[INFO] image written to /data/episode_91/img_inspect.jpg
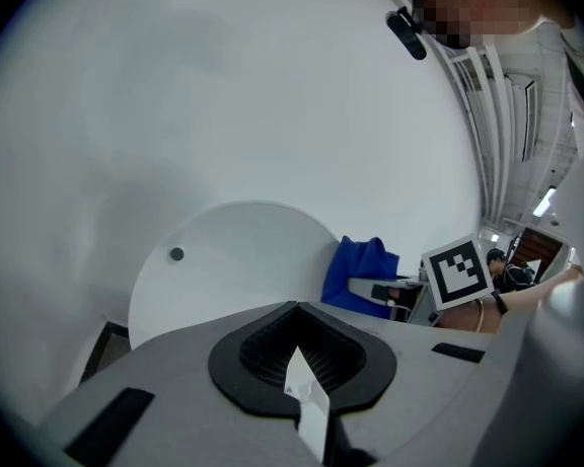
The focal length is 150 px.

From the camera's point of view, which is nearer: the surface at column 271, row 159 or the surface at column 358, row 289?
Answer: The surface at column 358, row 289
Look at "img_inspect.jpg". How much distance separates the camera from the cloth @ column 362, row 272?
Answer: 0.219 m
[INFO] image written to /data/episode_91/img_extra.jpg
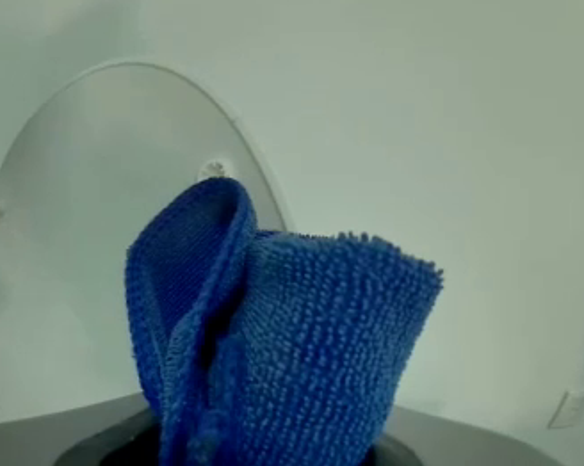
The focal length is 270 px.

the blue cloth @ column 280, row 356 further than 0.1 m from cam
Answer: No
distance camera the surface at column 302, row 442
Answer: 0.042 m
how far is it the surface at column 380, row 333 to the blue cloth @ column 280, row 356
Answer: 0.019 m
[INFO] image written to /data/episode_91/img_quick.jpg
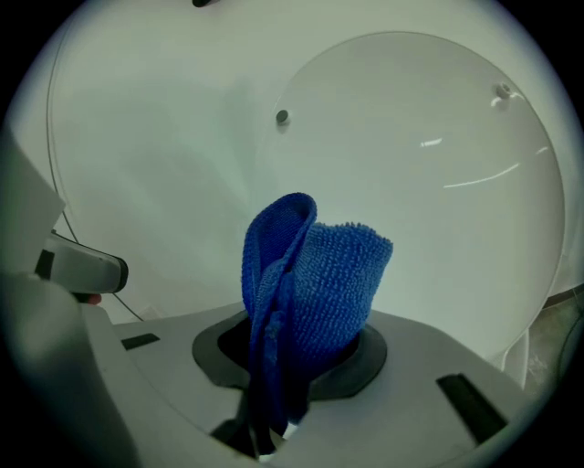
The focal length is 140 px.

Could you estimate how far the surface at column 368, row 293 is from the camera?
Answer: 0.047 m
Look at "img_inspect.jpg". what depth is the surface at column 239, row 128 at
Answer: 0.387 m
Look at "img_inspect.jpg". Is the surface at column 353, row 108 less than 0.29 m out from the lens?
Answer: No
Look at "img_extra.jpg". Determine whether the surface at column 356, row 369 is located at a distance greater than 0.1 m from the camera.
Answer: No
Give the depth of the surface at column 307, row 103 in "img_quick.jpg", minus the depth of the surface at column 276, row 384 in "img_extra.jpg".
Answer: 0.082 m
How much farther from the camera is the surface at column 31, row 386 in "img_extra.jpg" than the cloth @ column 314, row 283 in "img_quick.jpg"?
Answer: 0.130 m
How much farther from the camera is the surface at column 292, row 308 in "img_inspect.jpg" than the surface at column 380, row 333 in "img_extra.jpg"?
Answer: 0.050 m
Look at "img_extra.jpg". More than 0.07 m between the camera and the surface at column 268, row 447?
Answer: No
